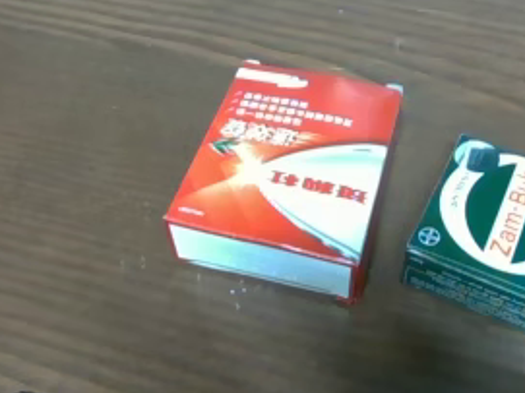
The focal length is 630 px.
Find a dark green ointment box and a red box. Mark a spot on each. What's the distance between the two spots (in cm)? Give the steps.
Dark green ointment box: at (506, 231), depth: about 22.7 cm
Red box: at (270, 215), depth: about 22.3 cm
Offset across the image: about 8.5 cm
Depth offset = 22.7 - 22.3 = 0.4 cm
Distance = sqrt(offset across the image^2 + depth offset^2) = sqrt(8.5^2 + 0.4^2) = 8.5 cm
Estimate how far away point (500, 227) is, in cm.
22.8
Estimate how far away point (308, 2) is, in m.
0.348
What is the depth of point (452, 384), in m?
0.219
